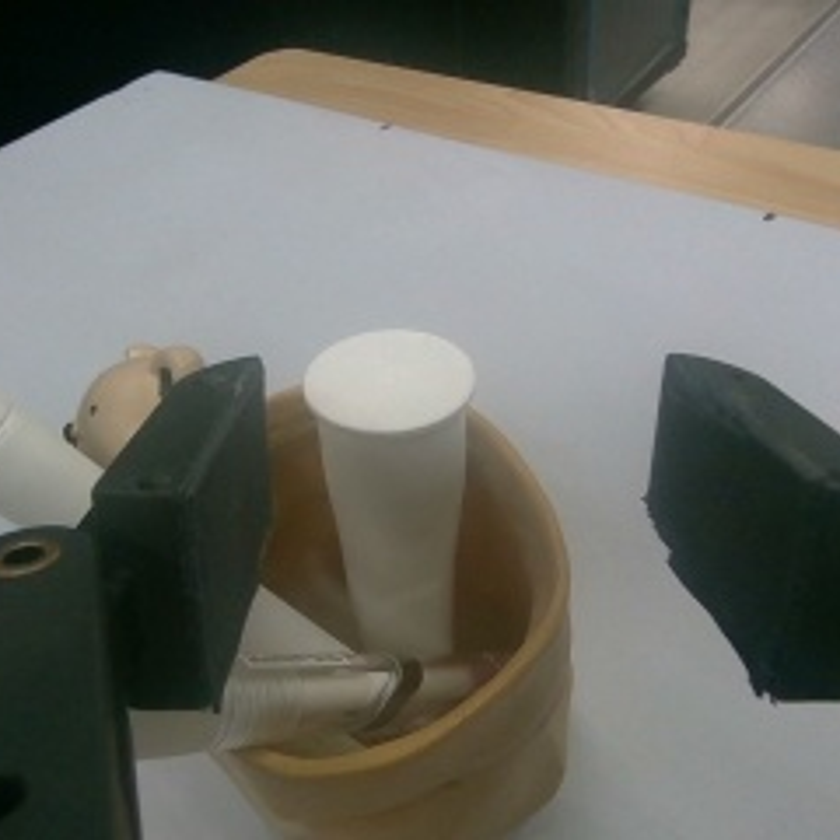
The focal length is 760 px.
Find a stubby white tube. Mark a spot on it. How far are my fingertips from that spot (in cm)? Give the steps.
Where the fingertips would meet: at (468, 464), depth ≈ 11.2 cm
Stubby white tube: at (390, 379), depth ≈ 12.1 cm
Forward = object depth - fingertip depth = 12.1 - 11.2 = 0.9 cm
Right of the fingertips ≈ -1.2 cm
Down from the fingertips ≈ -1.3 cm
Distance = √(forward² + right² + down²) = √(0.9² + (-1.2)² + (-1.3)²) = 2.0 cm
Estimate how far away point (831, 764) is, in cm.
16.1
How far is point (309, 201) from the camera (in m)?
0.36
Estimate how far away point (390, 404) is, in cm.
11.7
